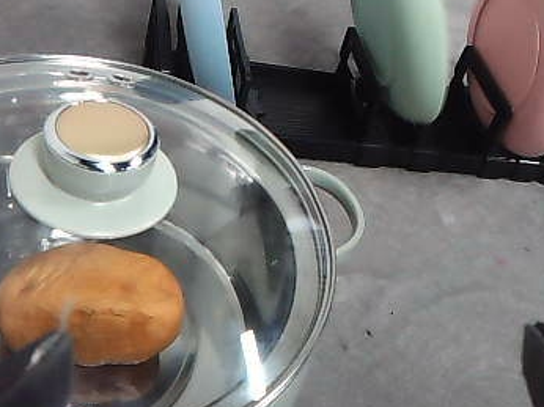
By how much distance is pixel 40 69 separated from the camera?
400 mm

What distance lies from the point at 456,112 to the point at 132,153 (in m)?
0.496

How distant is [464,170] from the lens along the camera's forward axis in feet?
2.223

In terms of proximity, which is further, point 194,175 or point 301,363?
point 194,175

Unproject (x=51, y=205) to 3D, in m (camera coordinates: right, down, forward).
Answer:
(-0.092, 0.000, 0.303)

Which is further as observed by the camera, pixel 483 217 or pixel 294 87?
pixel 294 87

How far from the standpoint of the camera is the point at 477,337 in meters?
0.538

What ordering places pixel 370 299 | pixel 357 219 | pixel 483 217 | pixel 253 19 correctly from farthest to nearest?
1. pixel 253 19
2. pixel 483 217
3. pixel 370 299
4. pixel 357 219

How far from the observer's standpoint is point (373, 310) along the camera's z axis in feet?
1.748

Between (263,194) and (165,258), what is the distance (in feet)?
0.278

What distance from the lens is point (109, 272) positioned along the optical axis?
0.373 m

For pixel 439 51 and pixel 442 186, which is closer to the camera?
pixel 439 51

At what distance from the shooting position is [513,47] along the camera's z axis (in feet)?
2.044

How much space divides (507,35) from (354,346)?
0.325 m

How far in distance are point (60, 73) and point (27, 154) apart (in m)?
0.103

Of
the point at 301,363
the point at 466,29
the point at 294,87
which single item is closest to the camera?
the point at 301,363

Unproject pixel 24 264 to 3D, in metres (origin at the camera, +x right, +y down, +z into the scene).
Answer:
(-0.126, 0.031, 0.375)

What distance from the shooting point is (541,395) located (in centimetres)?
11.7

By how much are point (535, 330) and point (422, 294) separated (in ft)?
1.448

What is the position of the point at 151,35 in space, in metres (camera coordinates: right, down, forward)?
(-0.106, -0.148, 0.630)

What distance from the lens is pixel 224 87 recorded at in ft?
1.684

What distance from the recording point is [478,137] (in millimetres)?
690

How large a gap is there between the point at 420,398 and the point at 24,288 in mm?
271
